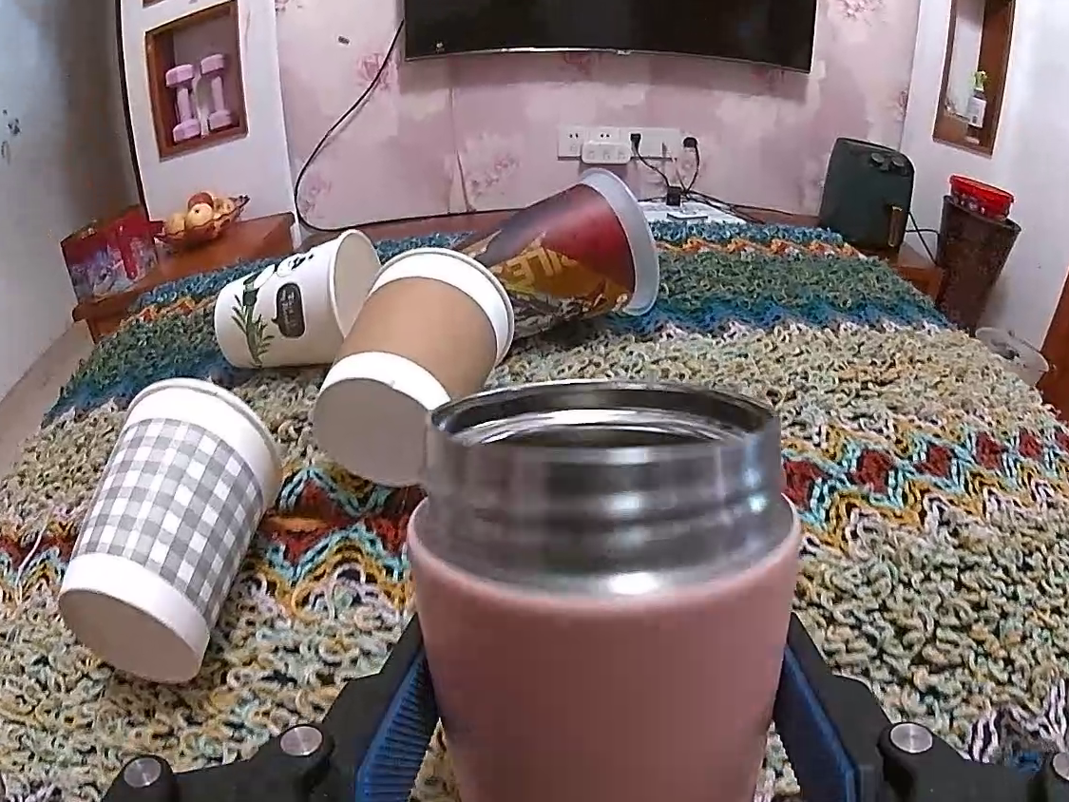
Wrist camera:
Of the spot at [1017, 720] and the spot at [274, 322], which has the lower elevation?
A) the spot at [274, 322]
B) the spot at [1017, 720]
B
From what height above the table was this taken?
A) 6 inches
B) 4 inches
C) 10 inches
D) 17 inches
A
